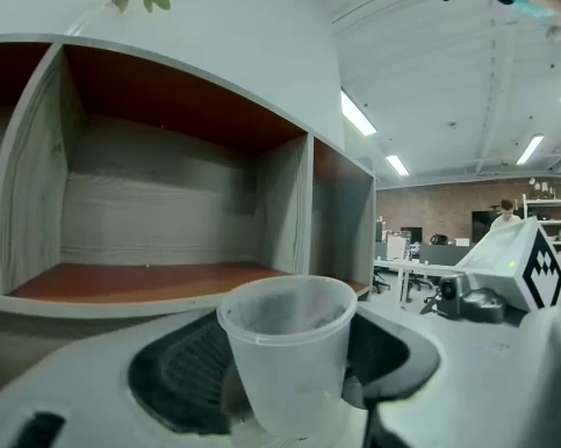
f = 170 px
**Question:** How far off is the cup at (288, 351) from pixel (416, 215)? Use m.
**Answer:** around 4.745 m

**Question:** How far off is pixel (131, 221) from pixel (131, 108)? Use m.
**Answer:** around 0.149 m

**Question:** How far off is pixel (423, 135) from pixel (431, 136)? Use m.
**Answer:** around 0.164 m

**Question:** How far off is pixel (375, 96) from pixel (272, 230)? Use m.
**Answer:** around 2.422 m

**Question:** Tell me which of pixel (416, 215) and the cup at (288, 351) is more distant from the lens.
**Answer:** pixel (416, 215)

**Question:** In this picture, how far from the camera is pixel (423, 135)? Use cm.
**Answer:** around 220.8 cm

